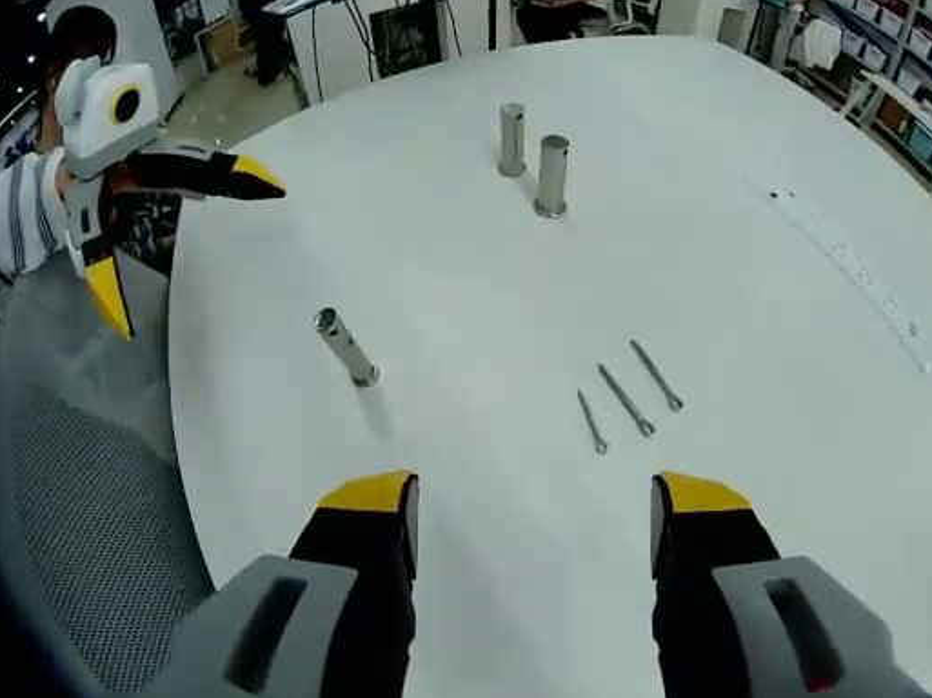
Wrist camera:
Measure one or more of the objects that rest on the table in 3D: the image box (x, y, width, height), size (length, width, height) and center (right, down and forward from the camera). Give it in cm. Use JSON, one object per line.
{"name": "silver metal cylinder pin", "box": [314, 307, 66, 80], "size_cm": [1.6, 1.2, 6.3], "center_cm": [-6.3, 0.3, 20.6]}

